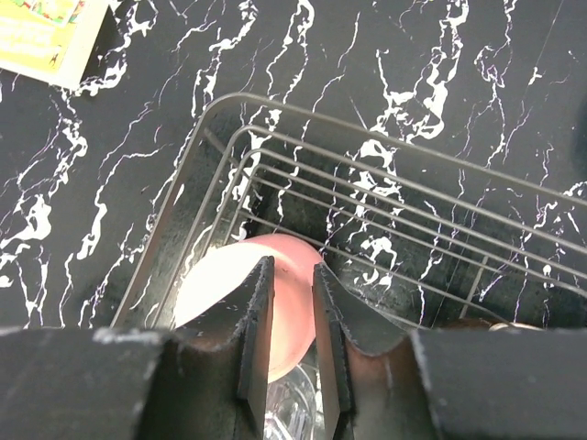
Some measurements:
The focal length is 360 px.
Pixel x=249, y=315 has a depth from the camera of 9.1 cm.
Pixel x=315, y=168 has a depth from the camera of 30.7 cm.
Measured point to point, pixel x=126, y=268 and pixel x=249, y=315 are 26.2 cm apart.
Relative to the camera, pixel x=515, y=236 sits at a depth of 29.4 cm.
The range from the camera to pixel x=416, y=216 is 30.1 cm.
